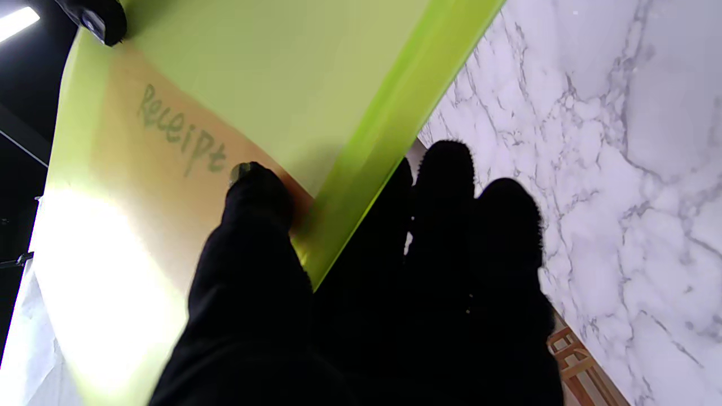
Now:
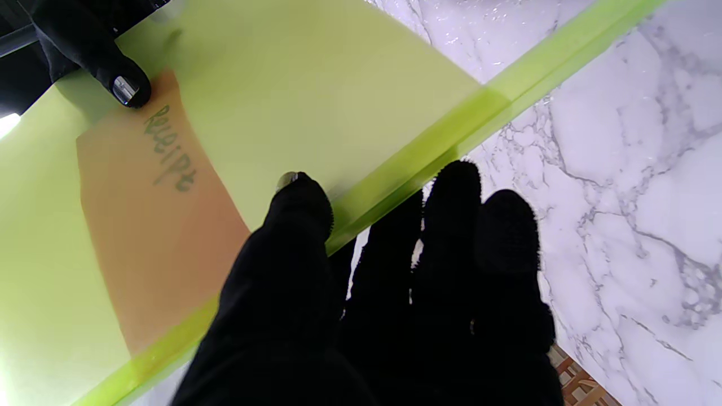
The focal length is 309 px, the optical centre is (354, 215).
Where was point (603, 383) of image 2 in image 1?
[600, 362]
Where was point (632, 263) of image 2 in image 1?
[671, 266]
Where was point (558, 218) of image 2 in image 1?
[602, 204]
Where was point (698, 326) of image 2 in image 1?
[721, 340]
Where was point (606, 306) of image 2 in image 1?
[627, 298]
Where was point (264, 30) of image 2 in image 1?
out of view
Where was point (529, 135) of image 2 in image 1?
[594, 107]
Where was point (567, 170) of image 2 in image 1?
[629, 156]
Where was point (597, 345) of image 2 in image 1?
[606, 329]
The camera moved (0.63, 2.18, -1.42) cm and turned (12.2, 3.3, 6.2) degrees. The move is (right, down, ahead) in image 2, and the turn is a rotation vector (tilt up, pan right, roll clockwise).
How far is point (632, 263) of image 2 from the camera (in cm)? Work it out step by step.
Match in image 1: (671, 266)
Lens distortion: small
Corrected for the turn = (671, 266) rotated by (-12.2, -3.3, -6.2) degrees = (657, 298)
Parallax in y = 298 - 263 = 35 px
Pixels from centre = 298 - 215 = 83 px
Depth = (focal length * move down - pixels from centre * move ahead) / parallax = (309 * 2.18 - 83 * (-1.42)) / 35 = (673.62 - (-117.86)) / 35 = 791.48 / 35 = 22.6 cm
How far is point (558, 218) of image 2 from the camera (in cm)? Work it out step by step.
Match in image 1: (602, 204)
Lens distortion: small
Corrected for the turn = (602, 204) rotated by (-12.2, -3.3, -6.2) degrees = (576, 244)
Parallax in y = 244 - 218 = 26 px
Pixels from centre = 244 - 215 = 29 px
Depth = (focal length * move down - pixels from centre * move ahead) / parallax = (309 * 2.18 - 29 * (-1.42)) / 26 = (673.62 - (-41.18)) / 26 = 714.8 / 26 = 27.5 cm
